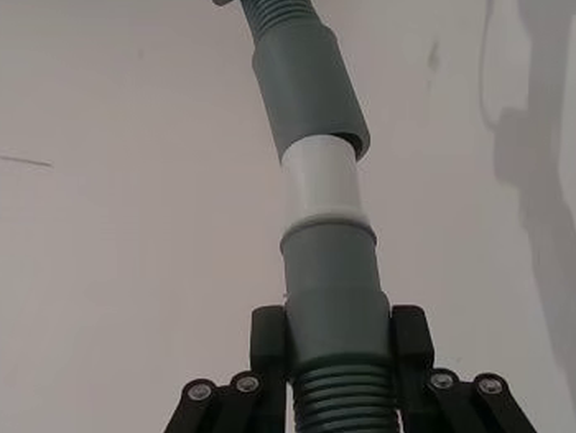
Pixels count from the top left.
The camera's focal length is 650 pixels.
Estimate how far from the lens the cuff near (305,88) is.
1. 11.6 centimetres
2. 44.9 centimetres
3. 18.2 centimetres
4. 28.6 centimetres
3. 18.2 centimetres
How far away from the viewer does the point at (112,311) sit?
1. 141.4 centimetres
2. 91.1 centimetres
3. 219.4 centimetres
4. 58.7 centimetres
4. 58.7 centimetres
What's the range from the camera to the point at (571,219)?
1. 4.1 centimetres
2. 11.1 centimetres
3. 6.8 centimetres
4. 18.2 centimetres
4. 18.2 centimetres
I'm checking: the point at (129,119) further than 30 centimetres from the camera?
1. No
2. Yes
2. Yes
